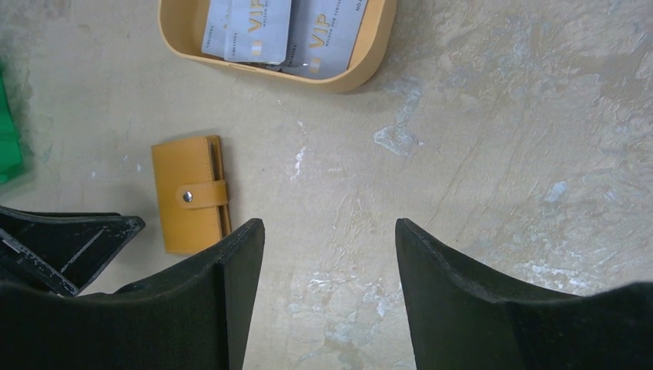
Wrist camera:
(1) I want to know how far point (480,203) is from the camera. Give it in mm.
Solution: The depth is 235 millimeters.
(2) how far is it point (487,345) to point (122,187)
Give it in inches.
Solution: Somewhere around 15.5 inches.
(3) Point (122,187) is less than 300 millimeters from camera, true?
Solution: nope
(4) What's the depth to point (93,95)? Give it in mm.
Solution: It's 366 millimeters away.
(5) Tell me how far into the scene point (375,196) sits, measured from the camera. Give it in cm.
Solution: Somewhere near 26.1 centimeters.
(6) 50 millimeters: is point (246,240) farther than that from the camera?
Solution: yep
